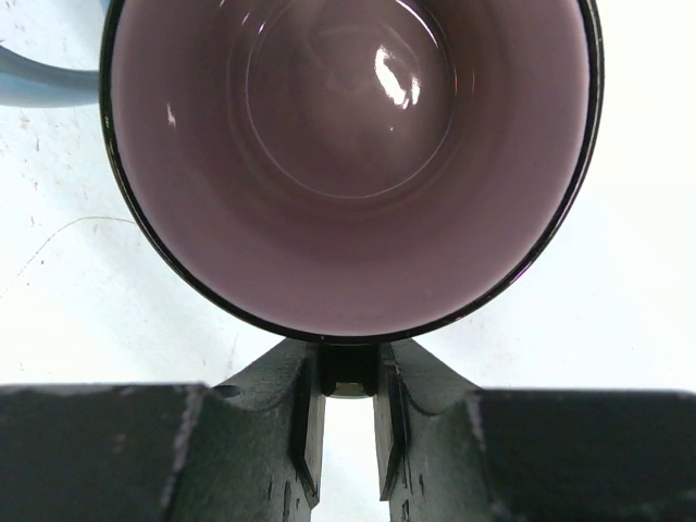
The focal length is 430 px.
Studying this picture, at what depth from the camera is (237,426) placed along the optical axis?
0.132ft

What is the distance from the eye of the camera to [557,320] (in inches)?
7.21

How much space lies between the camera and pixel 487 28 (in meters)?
0.099

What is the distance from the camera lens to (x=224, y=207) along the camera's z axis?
10.1 centimetres

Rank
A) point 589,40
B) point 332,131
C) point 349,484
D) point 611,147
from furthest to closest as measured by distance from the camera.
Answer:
point 349,484 → point 611,147 → point 332,131 → point 589,40

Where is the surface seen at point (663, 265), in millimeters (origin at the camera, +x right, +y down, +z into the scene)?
(126, 1, 170)

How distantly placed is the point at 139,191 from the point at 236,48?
53 millimetres

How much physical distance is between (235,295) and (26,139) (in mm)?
144

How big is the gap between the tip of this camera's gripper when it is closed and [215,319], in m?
0.077

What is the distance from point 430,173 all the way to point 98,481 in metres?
0.110

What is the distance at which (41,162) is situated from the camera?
6.77 inches

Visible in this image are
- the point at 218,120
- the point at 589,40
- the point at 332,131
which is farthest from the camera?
the point at 332,131

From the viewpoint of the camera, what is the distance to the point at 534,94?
0.293 ft

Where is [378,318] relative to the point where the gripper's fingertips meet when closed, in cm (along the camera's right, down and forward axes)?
(0.7, -0.5, -5.8)

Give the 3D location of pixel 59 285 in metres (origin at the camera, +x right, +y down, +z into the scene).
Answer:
(-0.135, 0.010, 0.194)

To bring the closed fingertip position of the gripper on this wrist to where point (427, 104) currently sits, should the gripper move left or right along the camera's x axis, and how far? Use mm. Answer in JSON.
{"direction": "right", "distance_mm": 23}

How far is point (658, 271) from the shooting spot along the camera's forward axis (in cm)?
17.1

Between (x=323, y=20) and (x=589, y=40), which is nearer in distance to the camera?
(x=589, y=40)

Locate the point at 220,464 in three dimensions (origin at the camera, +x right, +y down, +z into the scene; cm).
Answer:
(-1.1, 1.7, 3.6)

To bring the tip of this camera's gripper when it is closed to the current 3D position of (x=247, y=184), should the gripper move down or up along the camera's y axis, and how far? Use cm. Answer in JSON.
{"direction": "up", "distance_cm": 3.8}

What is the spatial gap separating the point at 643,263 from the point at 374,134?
0.409ft

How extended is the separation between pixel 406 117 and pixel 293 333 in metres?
0.076

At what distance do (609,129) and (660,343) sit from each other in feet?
0.322

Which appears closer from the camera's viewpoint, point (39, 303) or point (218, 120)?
point (218, 120)

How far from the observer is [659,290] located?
0.175 m

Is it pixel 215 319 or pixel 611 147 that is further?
pixel 215 319

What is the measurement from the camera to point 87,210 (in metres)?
0.178
